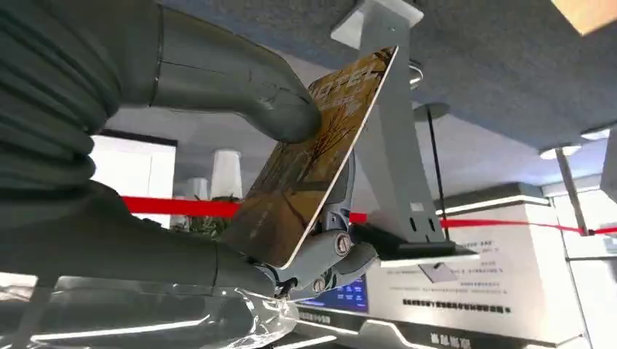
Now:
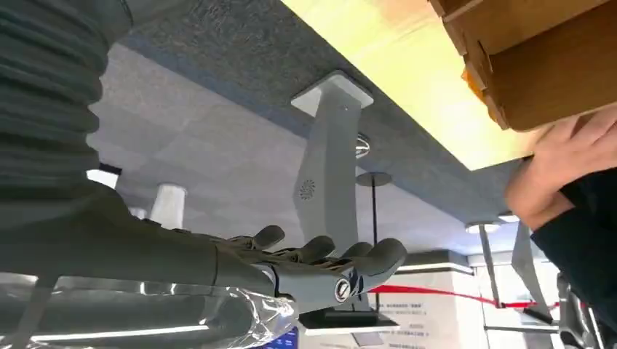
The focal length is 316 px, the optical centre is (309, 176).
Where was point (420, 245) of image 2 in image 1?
[487, 180]
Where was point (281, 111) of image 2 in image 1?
[323, 49]
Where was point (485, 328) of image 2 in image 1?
[567, 259]
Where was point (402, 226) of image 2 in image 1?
[467, 161]
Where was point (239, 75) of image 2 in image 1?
[271, 15]
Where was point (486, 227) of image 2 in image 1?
[564, 150]
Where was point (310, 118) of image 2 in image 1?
[354, 52]
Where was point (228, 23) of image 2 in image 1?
out of view
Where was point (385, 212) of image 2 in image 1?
[444, 148]
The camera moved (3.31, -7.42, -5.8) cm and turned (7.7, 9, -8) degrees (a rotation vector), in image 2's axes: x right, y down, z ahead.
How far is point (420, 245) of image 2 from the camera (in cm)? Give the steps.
In image 1: (487, 180)
Lens distortion: small
With the camera's turn undone = (487, 180) rotated by (-7.7, -9, 8) degrees = (424, 241)
Disparity in x = 424 - 420 = 4 px, too small to triangulate
Depth by eye: about 481.2 cm
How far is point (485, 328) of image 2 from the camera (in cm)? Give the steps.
In image 1: (567, 259)
Lens distortion: small
With the camera's turn undone = (567, 259) rotated by (-7.7, -9, 8) degrees = (488, 325)
Disparity in x = 488 - 485 = 3 px, too small to triangulate
Depth by eye: about 489.1 cm
